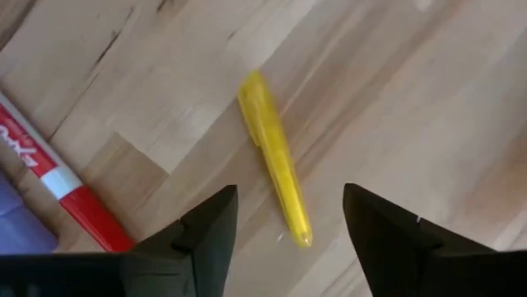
Along where the gripper points, the separation between its tips and the red marker @ (70, 194) is 0.007 m.
The yellow marker @ (273, 157) sits 0.126 m from the camera.
The gripper is lined up with the red marker @ (70, 194) once it moves 0.098 m left and 0.004 m down.
Measured in the wrist cam image, the yellow marker @ (273, 157)'s vertical distance from the end effector's aim line is 0.008 m up.
Measured sideways from the fingers, the position of the yellow marker @ (273, 157) is 0.008 m left.
